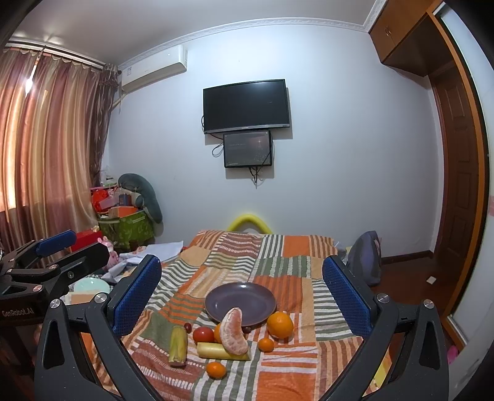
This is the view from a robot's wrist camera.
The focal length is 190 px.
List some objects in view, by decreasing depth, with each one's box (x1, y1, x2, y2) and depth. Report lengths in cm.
gray plush toy: [118, 173, 163, 224]; 164.8 cm
green storage bag: [98, 210, 154, 249]; 159.5 cm
white air conditioner: [122, 45, 187, 93]; 140.3 cm
black wall-mounted television: [203, 79, 290, 134]; 140.1 cm
gray backpack: [347, 231, 381, 286]; 124.6 cm
dark round plate: [205, 282, 276, 327]; 47.7 cm
orange fruit: [266, 312, 294, 339]; 34.9 cm
red tomato: [193, 327, 215, 343]; 33.3 cm
orange fruit: [257, 338, 274, 353]; 31.9 cm
green sugarcane piece: [169, 325, 188, 367]; 30.5 cm
peeled citrus segment: [220, 308, 249, 355]; 29.9 cm

